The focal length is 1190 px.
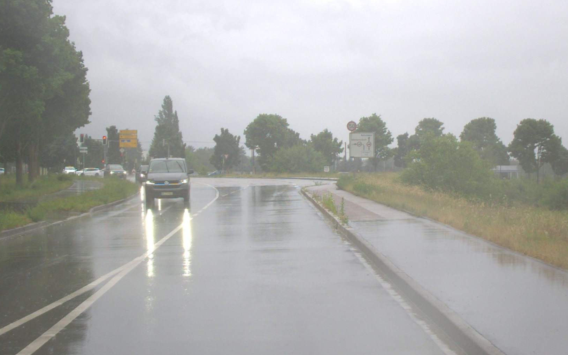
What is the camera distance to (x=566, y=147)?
13331 mm

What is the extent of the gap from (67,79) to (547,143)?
4871cm

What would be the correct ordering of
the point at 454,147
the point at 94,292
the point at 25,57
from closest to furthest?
the point at 94,292 → the point at 25,57 → the point at 454,147

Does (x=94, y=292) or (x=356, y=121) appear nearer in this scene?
(x=94, y=292)

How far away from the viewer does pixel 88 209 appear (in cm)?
4183

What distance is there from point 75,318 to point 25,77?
39.3 m

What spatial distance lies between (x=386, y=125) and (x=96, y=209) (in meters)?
32.5

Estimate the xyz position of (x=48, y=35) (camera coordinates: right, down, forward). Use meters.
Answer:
(-9.92, -5.96, 50.26)

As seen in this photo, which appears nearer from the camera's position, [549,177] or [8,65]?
[549,177]

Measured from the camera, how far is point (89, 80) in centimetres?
7134

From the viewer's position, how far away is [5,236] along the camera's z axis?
85.3 feet

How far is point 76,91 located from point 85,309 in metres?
59.5

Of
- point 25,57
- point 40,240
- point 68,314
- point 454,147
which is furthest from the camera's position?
point 454,147

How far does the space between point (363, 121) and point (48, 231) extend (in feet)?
136

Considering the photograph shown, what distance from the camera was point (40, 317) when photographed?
11.9 m

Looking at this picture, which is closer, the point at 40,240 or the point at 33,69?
the point at 40,240

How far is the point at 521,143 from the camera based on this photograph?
1348 centimetres

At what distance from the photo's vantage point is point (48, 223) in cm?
3089

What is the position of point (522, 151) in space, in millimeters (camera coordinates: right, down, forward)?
(2687, -287, 13443)

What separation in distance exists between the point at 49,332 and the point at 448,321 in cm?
364

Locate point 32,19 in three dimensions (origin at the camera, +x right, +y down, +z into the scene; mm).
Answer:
(-10441, -6526, 49638)

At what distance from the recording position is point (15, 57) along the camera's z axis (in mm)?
48561

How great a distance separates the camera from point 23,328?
440 inches
